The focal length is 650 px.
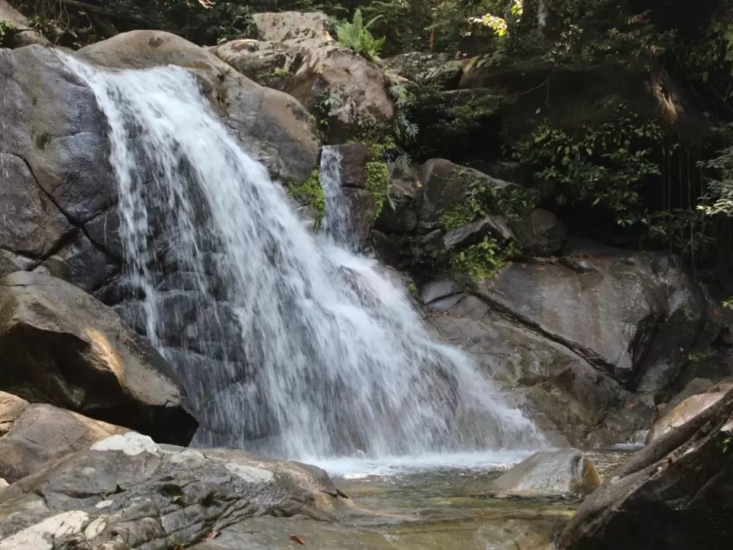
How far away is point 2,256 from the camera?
276 inches

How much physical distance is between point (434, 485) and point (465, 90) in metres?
8.85

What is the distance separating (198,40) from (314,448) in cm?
1207

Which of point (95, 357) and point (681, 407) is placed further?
point (681, 407)

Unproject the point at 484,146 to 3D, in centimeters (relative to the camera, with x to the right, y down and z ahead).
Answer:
(236, -257, 1299)

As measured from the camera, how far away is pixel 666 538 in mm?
2805

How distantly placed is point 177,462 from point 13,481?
4.49ft

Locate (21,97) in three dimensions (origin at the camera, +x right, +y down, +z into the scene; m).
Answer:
(-4.15, -2.14, 7.93)

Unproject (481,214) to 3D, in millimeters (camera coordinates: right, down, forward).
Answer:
(2007, -1060, 11337)

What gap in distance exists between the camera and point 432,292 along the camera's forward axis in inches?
427

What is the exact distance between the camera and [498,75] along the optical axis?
1240 cm

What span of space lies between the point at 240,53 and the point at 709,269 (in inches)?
384

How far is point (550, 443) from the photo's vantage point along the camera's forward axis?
8151 millimetres

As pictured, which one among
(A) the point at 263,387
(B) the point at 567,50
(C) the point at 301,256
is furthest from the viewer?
(B) the point at 567,50

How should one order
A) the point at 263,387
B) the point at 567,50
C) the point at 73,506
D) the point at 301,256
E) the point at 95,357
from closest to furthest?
the point at 73,506 < the point at 95,357 < the point at 263,387 < the point at 301,256 < the point at 567,50

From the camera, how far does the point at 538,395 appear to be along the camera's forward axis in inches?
350

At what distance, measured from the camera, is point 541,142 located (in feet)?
39.4

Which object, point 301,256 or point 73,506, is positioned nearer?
point 73,506

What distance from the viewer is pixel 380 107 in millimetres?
12036

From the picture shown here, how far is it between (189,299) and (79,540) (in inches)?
198

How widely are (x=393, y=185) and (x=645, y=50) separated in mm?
4855

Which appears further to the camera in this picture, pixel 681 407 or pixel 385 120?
pixel 385 120

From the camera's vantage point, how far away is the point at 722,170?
404 inches
